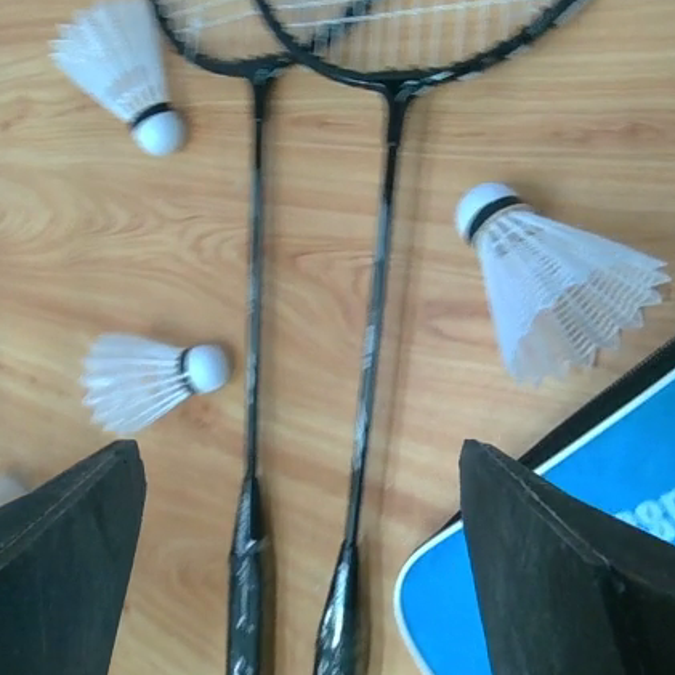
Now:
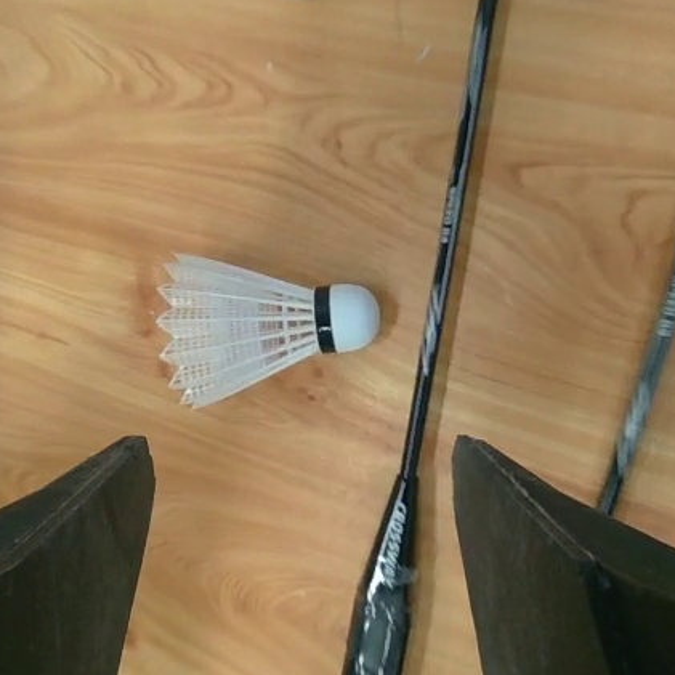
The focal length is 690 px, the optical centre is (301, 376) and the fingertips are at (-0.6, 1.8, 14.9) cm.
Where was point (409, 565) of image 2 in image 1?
[256, 539]
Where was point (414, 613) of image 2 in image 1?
[267, 575]
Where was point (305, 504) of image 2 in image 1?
[209, 501]
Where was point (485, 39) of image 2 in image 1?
[261, 175]
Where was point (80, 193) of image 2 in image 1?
[73, 293]
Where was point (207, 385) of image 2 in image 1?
[119, 420]
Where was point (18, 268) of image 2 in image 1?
[46, 346]
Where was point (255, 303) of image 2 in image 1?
[140, 364]
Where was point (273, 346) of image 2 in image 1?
[155, 391]
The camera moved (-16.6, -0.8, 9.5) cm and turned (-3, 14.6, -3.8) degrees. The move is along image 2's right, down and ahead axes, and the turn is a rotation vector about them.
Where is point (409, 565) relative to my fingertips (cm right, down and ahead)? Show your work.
Match in image 1: (256, 539)
Lens distortion: small
Corrected for the turn = (256, 539) rotated by (3, -14.6, 3.8) degrees = (64, 499)
Shift in x = 64 - 409 = -345 px
Pixels from centre = 64 - 301 = -237 px
Depth = (focal length × move right - pixels from centre × move ahead) / shift = (690 × (-16.6) - (-237) × 9.5) / (-345) = (-11454 - (-2251.5)) / (-345) = -9202.5 / (-345) = 26.7 cm
Right of the camera = (x - centre x) × depth / focal length = (409 - 301) × 26.7 / 690 = 4.2 cm
Down from the camera = (y - centre y) × depth / focal length = (565 - 376) × 26.7 / 690 = 7.3 cm
From the fingertips = (right, down, depth) - fingertips = (4.2, 7.3, 26.7) - (-0.6, 1.8, 14.9) = (4.8, 5.5, 11.8) cm
Between the fingers? no
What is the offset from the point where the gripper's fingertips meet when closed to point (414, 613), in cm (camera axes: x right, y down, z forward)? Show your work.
Match in image 1: (267, 575)
Lens distortion: small
Corrected for the turn = (267, 575) rotated by (3, -14.6, 3.8) degrees = (74, 536)
Shift in x = 74 - 414 = -340 px
Pixels from centre = 74 - 301 = -227 px
Depth = (focal length × move right - pixels from centre × move ahead) / shift = (690 × (-16.6) - (-227) × 9.5) / (-340) = (-11454 - (-2156.5)) / (-340) = -9297.5 / (-340) = 27.3 cm
Right of the camera = (x - centre x) × depth / focal length = (414 - 301) × 27.3 / 690 = 4.5 cm
Down from the camera = (y - centre y) × depth / focal length = (613 - 376) × 27.3 / 690 = 9.4 cm
From the fingertips = (right, down, depth) - fingertips = (4.5, 9.4, 27.3) - (-0.6, 1.8, 14.9) = (5.1, 7.6, 12.4) cm
Between the fingers? no
